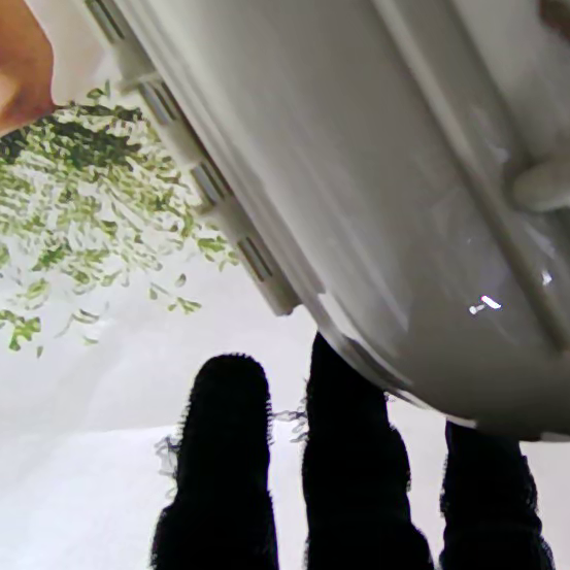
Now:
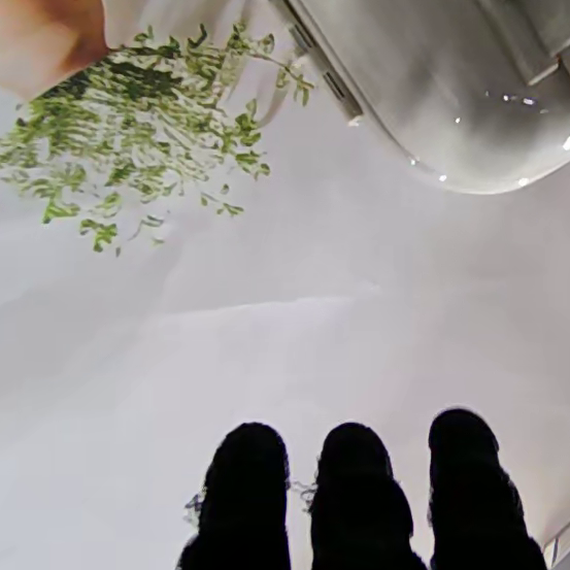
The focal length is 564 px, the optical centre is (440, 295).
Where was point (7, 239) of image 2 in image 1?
out of view
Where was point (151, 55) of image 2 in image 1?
[105, 115]
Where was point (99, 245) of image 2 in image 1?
[16, 343]
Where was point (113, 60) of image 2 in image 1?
[58, 119]
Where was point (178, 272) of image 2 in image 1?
[113, 380]
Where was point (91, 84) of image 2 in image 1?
[27, 146]
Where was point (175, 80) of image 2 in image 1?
[131, 148]
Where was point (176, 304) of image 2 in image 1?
[107, 419]
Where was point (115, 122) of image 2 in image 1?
[52, 193]
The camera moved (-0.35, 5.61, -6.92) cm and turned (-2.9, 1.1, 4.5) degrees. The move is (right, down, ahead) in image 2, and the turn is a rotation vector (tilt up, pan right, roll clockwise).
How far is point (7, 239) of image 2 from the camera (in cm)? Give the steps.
Match in image 1: out of view, so can't triangulate
Depth ≈ 32.6 cm
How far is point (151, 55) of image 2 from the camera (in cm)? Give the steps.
Match in image 1: (105, 115)
Lens distortion: small
With the camera's turn undone = (105, 115) rotated by (2.9, -1.1, -4.5) degrees = (70, 109)
Shift in x = 70 - 151 = -81 px
Pixels from centre = 70 - 440 = -370 px
Depth = (focal length * move right - pixels from centre * move ahead) / shift = (564 * (-0.35) - (-370) * (-6.92)) / (-81) = (-197.4 - 2560.4) / (-81) = -2757.8 / (-81) = 34.0 cm
